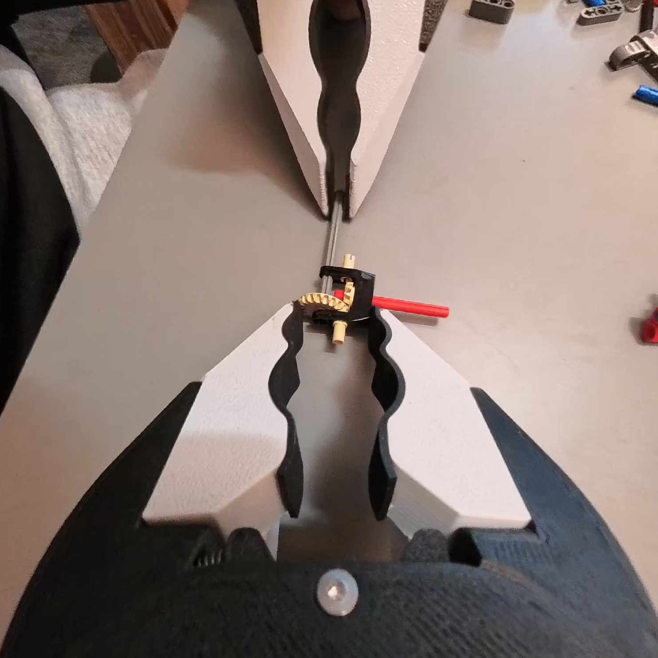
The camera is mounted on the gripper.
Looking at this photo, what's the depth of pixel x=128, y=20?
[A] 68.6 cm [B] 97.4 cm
[A]
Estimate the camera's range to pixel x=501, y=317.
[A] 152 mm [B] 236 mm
[A]
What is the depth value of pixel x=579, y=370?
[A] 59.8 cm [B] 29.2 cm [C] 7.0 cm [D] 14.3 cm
[D]
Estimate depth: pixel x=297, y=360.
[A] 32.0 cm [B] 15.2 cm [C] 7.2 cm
[B]
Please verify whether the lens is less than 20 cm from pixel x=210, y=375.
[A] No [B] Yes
[B]
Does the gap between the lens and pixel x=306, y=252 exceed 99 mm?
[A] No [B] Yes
[B]
